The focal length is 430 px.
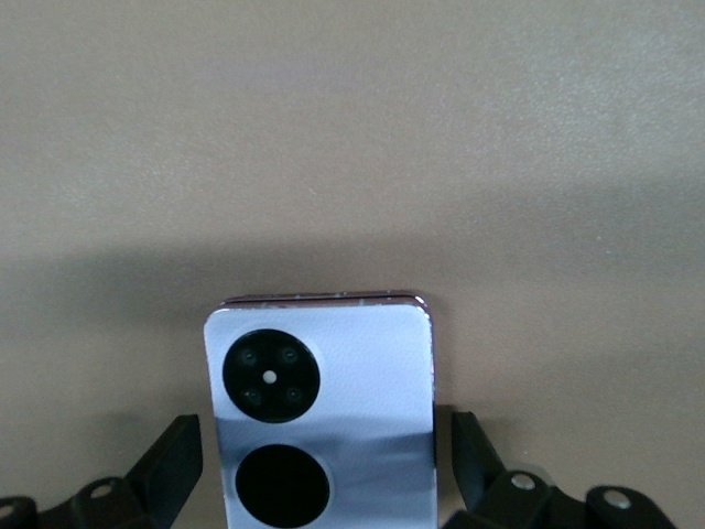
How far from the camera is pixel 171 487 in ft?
0.408

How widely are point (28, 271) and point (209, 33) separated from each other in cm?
10.6

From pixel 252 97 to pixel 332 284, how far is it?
6.6cm

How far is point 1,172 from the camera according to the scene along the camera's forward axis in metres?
0.148

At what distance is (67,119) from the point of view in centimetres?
14.3

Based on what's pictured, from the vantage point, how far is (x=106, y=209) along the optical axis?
0.147 metres

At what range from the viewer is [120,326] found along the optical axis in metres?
0.152

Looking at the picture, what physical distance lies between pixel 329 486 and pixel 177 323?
2.96 inches

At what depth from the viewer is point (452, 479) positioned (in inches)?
5.93

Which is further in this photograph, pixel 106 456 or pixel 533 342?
pixel 106 456

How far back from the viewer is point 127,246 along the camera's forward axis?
0.485 feet

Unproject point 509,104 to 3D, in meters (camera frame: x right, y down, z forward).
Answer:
(0.048, -0.050, 0.131)

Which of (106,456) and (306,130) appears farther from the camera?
(106,456)

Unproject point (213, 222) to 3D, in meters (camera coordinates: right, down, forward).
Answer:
(-0.048, -0.015, 0.144)

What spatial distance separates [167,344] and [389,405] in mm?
82

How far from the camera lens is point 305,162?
5.46 inches

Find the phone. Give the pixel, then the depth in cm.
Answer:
(321,375), 12.6 cm
